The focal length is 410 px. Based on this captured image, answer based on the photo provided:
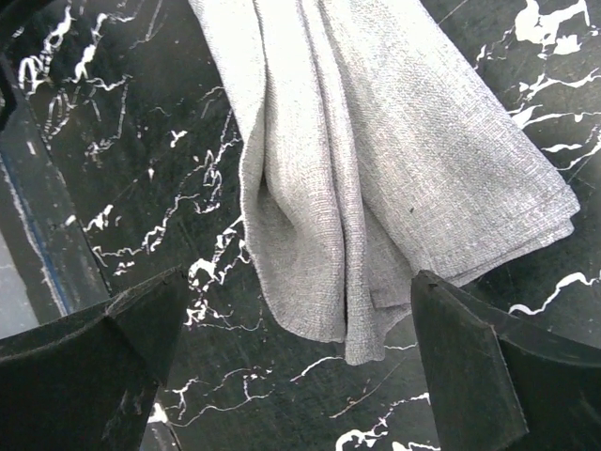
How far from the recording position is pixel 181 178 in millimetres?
256

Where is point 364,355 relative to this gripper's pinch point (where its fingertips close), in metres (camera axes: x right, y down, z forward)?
(0.023, 0.025, -0.011)

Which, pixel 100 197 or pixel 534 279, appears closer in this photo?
pixel 534 279

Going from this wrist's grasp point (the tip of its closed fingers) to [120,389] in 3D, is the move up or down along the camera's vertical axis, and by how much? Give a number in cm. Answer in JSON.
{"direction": "down", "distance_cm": 2.0}

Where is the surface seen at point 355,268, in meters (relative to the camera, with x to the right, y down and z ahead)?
(0.021, 0.016, 0.151)

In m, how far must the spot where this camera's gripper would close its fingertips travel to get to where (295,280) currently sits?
0.01

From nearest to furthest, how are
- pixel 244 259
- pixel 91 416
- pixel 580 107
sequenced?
pixel 91 416 → pixel 580 107 → pixel 244 259

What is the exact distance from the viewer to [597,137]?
13.9 centimetres

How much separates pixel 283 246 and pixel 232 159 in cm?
7.8

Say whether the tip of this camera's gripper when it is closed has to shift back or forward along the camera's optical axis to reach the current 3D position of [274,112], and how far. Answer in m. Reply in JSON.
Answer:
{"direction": "forward", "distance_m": 0.027}

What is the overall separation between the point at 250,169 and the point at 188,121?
0.280 feet

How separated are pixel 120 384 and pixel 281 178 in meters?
0.10

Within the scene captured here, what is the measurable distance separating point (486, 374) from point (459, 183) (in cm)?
9.0

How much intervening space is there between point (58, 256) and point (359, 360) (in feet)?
1.03

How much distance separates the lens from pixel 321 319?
0.14m

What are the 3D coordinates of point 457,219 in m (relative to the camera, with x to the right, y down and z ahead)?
(0.062, -0.002, 0.158)

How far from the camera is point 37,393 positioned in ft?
0.23

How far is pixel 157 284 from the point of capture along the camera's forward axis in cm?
12.6

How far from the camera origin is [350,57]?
0.17 metres

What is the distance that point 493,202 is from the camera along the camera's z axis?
14.9cm

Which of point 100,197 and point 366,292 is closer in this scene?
point 366,292

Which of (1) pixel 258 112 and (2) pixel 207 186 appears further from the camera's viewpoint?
(2) pixel 207 186

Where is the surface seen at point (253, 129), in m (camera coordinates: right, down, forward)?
(-0.021, -0.043, 0.182)

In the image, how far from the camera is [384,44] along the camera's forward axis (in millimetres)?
162

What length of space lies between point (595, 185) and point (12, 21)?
24.3cm

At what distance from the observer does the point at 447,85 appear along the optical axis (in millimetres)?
150

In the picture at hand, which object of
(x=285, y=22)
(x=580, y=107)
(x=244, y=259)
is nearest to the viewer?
(x=580, y=107)
